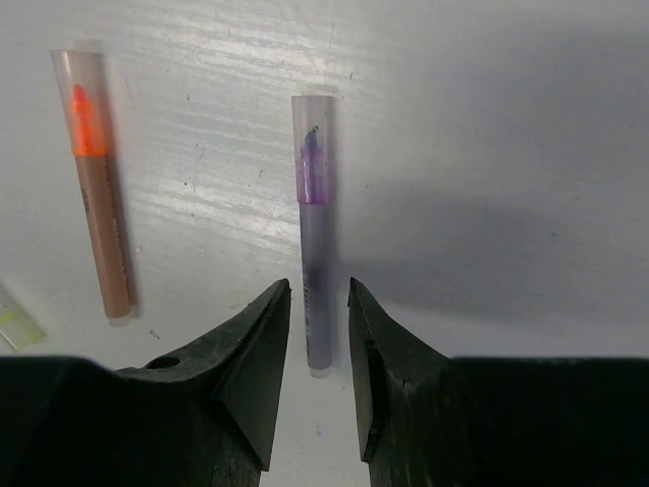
<question>what depth is the point at (69,454) at
Give it in centimetres.</question>
<answer>3.6 centimetres</answer>
<question>closest to cam between the point at (171,359) and the point at (426,68)?</question>
<answer>The point at (171,359)</answer>
<question>Determine the distance from the point at (171,359) to the point at (69,454). Give it in centimetres.</question>
<answer>4.6 centimetres</answer>
<question>Find the depth of the point at (610,347). Give it in centimetres.</question>
<answer>15.7 centimetres</answer>
